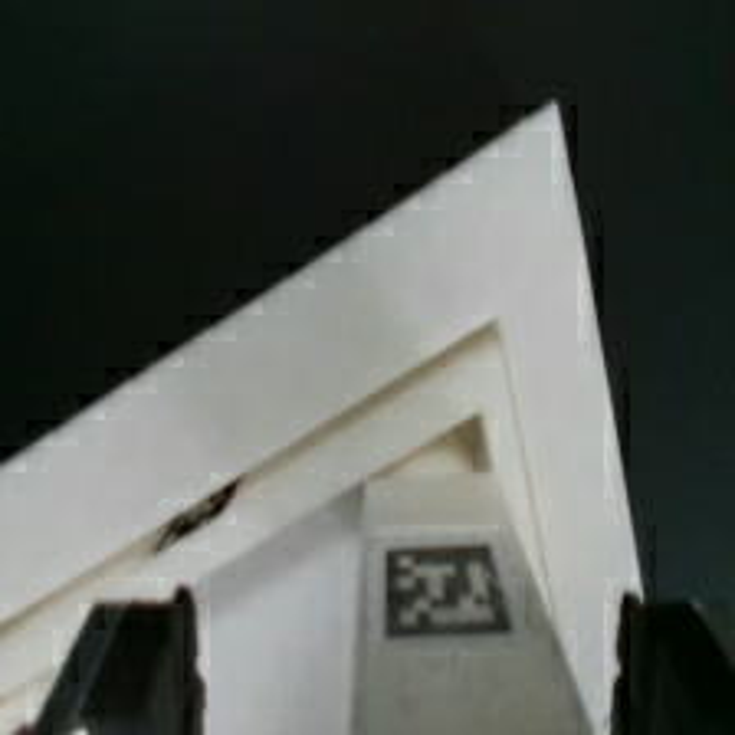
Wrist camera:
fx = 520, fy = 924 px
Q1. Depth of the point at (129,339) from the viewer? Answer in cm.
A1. I'd estimate 14.6 centimeters.

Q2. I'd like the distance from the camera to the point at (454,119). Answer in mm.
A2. That's 136 millimeters.

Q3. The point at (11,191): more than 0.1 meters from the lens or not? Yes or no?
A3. Yes

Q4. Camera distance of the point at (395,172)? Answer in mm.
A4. Somewhere near 138 millimeters.

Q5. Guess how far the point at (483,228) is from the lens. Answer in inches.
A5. It's about 4.4 inches away.

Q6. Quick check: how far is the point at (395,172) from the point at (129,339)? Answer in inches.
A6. Estimated: 3.1 inches.

